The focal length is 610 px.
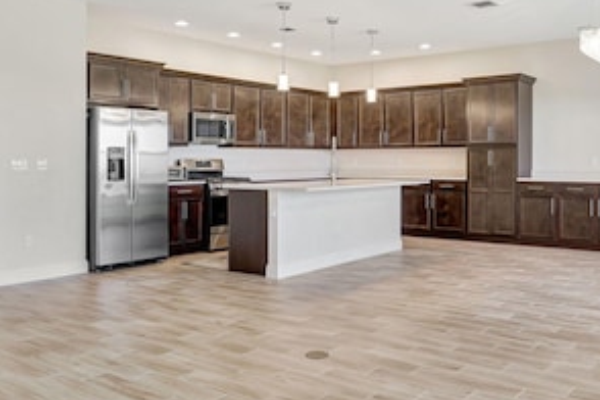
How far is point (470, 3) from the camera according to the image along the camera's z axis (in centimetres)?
641

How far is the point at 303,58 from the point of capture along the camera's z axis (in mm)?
10189

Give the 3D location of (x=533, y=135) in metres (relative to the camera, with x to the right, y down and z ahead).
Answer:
(3.50, -0.97, 8.83)

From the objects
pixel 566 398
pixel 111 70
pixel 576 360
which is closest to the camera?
pixel 566 398

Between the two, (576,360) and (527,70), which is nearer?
(576,360)

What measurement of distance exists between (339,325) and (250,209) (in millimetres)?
2287

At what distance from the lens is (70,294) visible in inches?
227

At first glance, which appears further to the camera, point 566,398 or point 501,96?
point 501,96

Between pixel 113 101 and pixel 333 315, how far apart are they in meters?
3.95

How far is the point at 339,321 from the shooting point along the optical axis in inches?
183

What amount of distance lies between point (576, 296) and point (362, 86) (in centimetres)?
632

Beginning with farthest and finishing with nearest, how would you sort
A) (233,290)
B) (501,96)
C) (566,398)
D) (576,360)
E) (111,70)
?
(501,96), (111,70), (233,290), (576,360), (566,398)

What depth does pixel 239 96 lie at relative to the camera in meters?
9.06

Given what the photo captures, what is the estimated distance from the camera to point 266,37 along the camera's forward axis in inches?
331

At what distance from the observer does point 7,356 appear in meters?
4.04

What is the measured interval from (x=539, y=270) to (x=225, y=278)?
3.38 meters

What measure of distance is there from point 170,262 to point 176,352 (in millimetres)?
3560

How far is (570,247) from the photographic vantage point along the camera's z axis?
804 centimetres

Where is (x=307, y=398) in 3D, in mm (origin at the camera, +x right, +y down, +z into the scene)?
(49, 1011, 3219)

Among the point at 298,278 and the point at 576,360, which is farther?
the point at 298,278

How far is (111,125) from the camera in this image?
6952 millimetres

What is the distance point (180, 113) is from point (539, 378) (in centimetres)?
605

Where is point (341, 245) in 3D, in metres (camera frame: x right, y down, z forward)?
(0.51, 0.52, 7.22)
